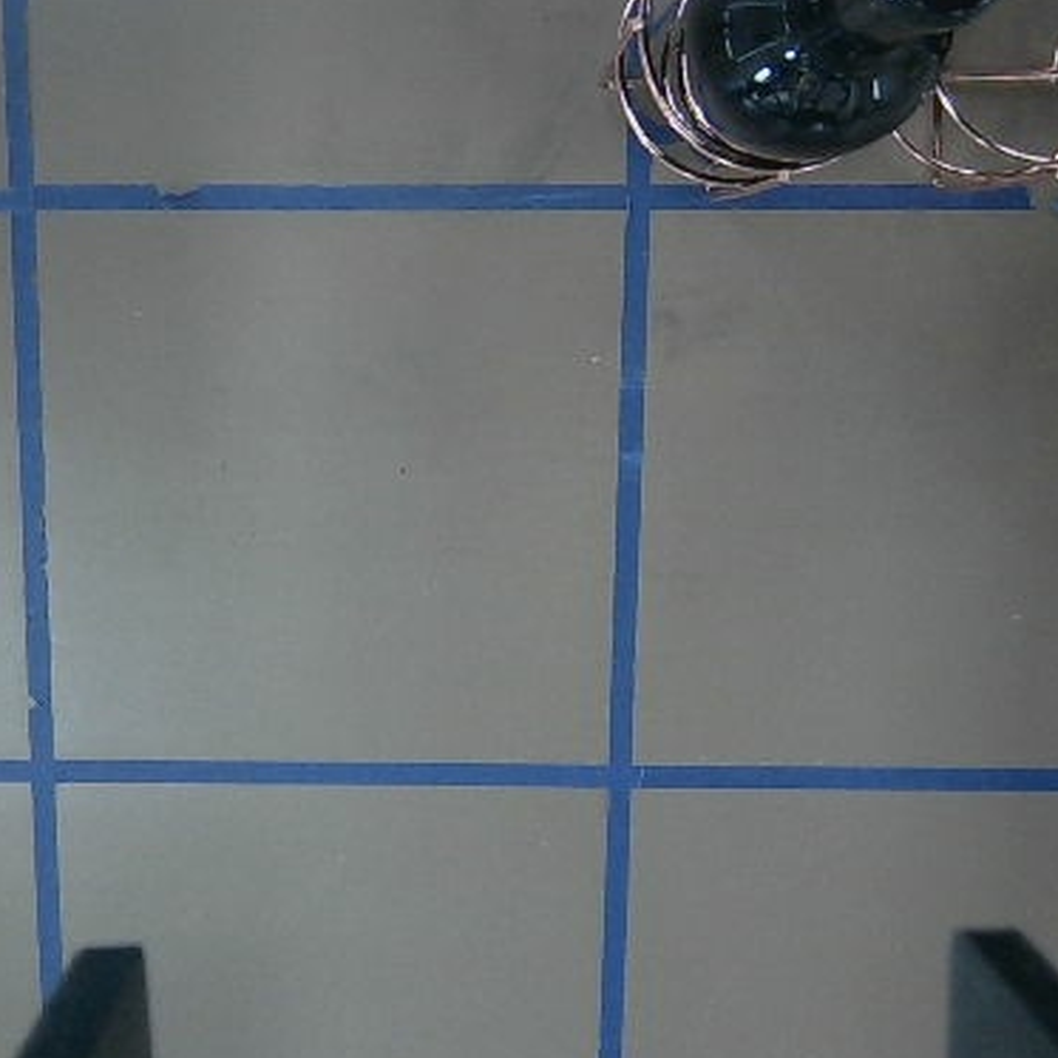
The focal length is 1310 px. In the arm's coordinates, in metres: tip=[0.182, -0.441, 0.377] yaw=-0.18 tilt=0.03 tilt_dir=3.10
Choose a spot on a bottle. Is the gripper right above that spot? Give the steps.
Bottle: at (823, 7)
Going straight down, the gripper lands at: (504, 533)
Error right in the picture ≈ 0.076 m
Error up in the picture ≈ 0.155 m
Picture right, in the arm's axes = (cos(yaw), sin(yaw)) = (cos(-0.18), sin(-0.18)) = (0.984, -0.179)
Picture up, in the arm's axes = (-sin(yaw), cos(yaw)) = (0.179, 0.984)
Move = error right × picture right + error up × picture up = 0.076 × (0.984, -0.179) + 0.155 × (0.179, 0.984) = (0.103, 0.139) m
Target = tip + move = (0.182, -0.441) + (0.103, 0.139) = (0.285, -0.302) m
Distance to move = √(0.103² + 0.139²) = 0.173 m
Lined up (within 0.02 m)? 0.173 ≥ 0.02, so no
